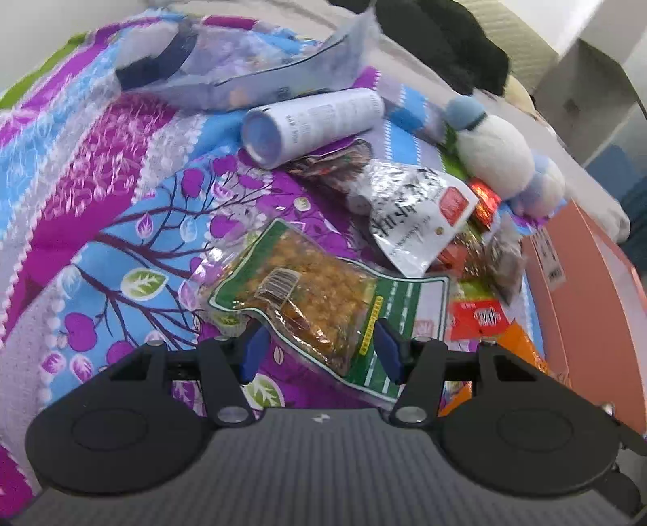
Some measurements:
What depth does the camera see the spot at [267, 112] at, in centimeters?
Its depth is about 23.9 centimeters.
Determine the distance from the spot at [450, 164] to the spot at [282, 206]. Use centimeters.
I get 31.2 centimeters.
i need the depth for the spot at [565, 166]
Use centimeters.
Around 65.9 centimeters.
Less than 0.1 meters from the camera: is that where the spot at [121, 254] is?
No
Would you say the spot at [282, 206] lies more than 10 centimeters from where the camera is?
Yes
